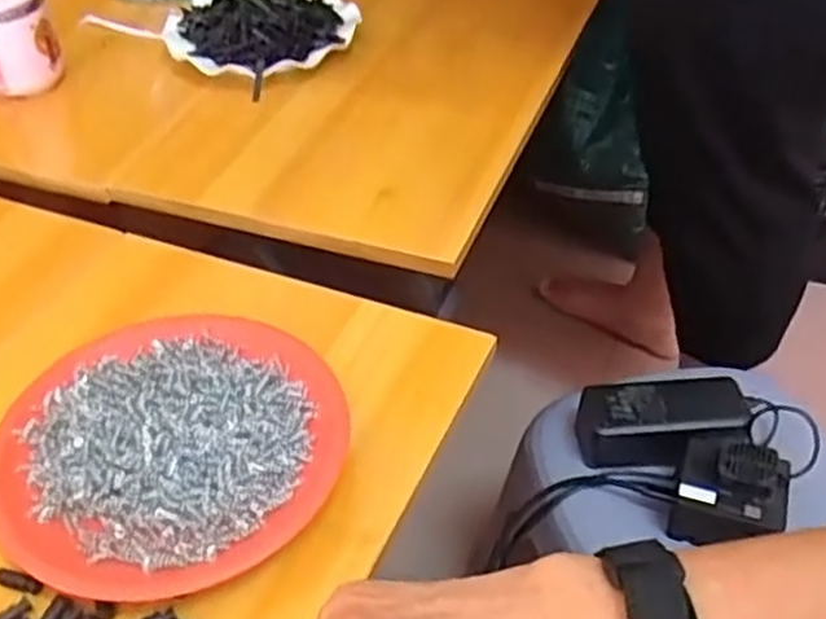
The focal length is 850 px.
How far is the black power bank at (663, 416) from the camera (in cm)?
70.8
